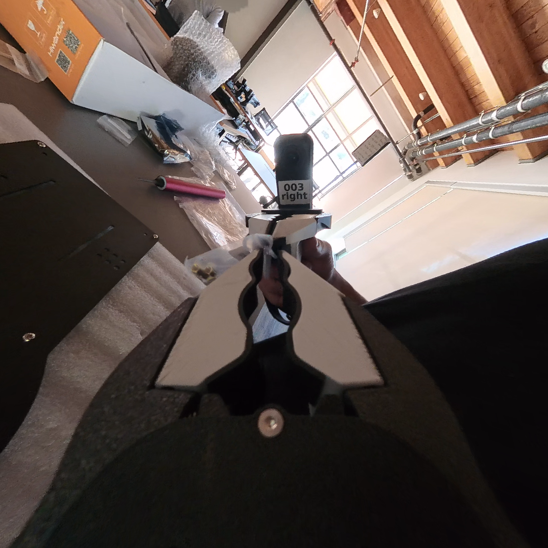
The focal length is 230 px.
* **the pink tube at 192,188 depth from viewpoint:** 38.0 cm
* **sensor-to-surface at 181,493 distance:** 4.2 cm
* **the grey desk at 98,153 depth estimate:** 27.7 cm
